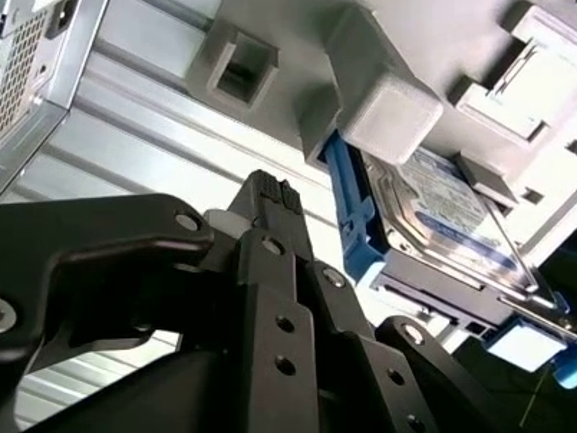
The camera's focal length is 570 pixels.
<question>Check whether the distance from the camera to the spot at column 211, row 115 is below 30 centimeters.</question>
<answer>Nope</answer>
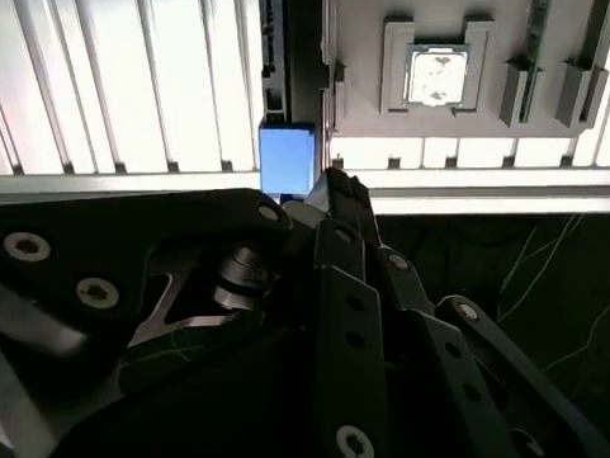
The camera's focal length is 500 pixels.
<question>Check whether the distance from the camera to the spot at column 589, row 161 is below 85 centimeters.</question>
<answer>Yep</answer>
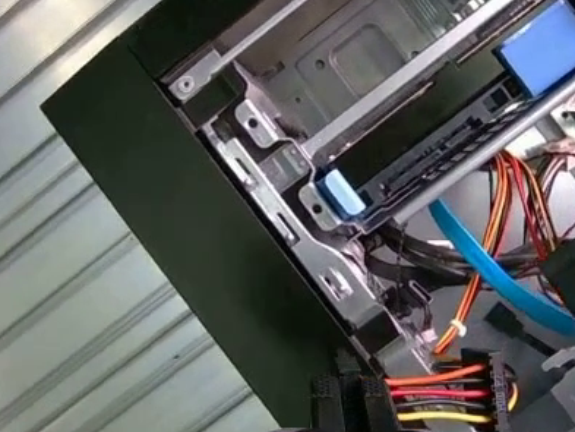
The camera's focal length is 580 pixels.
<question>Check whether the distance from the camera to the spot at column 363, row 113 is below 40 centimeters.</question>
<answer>Yep</answer>
